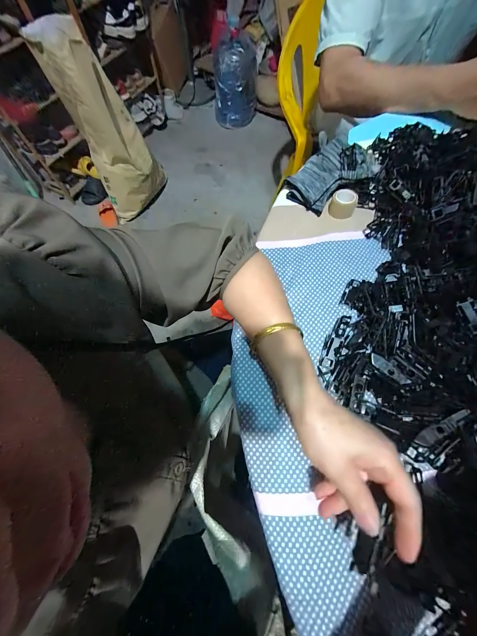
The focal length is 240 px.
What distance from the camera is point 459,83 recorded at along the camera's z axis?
0.433 metres

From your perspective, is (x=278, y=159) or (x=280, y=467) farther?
(x=278, y=159)

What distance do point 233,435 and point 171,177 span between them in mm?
1826

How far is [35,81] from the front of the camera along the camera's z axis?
1.169 m

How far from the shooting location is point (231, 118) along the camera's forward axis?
1908mm

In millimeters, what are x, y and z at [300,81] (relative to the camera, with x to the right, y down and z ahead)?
(264, -1006, 1005)

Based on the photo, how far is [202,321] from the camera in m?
1.185

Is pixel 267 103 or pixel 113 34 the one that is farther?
pixel 267 103

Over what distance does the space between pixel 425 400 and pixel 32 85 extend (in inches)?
77.82

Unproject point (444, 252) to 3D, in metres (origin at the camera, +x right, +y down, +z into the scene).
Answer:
(0.260, -0.083, 0.299)

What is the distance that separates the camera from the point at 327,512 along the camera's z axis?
0.643ft

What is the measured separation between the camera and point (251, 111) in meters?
1.835

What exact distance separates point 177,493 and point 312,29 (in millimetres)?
1373

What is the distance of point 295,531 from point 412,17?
3.250ft

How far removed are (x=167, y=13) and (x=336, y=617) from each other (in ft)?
9.610

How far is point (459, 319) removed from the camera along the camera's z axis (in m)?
0.274

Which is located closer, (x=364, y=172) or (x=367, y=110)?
(x=364, y=172)

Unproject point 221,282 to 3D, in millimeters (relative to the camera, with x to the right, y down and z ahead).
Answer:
(-20, -41, 277)

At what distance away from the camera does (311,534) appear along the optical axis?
228mm

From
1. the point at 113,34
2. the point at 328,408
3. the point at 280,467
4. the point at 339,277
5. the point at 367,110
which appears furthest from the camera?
the point at 113,34

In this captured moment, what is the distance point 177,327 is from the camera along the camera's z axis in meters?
1.141

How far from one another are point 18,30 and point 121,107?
1.391 ft

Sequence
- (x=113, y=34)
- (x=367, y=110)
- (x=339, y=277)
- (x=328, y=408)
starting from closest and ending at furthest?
(x=328, y=408), (x=339, y=277), (x=367, y=110), (x=113, y=34)
